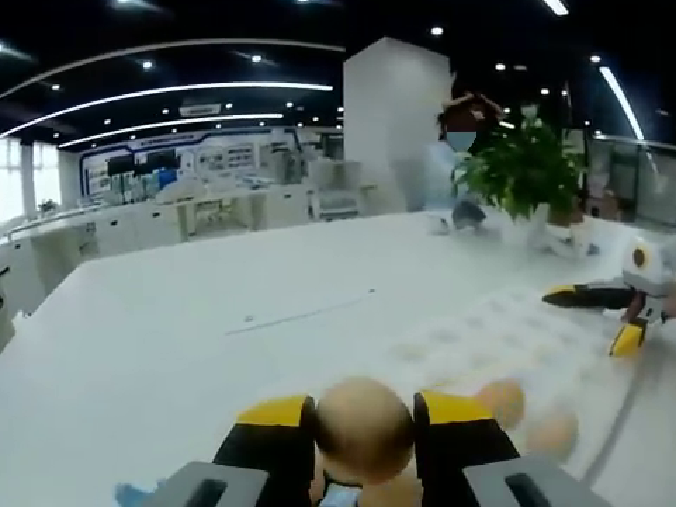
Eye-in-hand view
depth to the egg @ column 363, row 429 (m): 0.09
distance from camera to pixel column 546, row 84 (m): 3.23
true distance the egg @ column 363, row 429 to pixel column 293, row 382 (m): 0.21
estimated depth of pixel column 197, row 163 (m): 5.36
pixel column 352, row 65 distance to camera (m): 3.49
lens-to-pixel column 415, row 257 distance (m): 0.65
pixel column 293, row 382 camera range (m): 0.28
